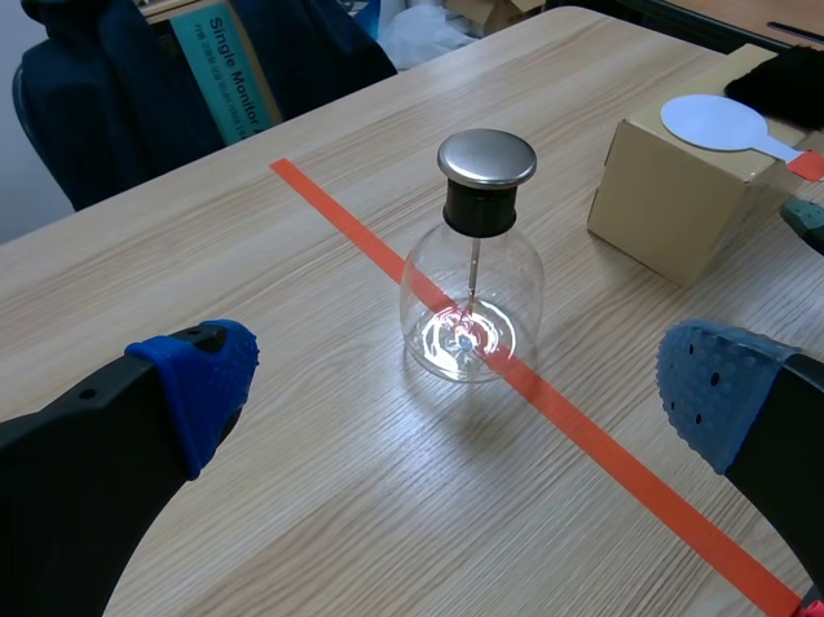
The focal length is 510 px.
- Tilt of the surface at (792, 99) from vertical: 78 deg
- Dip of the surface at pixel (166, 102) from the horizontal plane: 66 deg
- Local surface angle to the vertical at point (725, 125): 87 deg
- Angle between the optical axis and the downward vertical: 40 deg
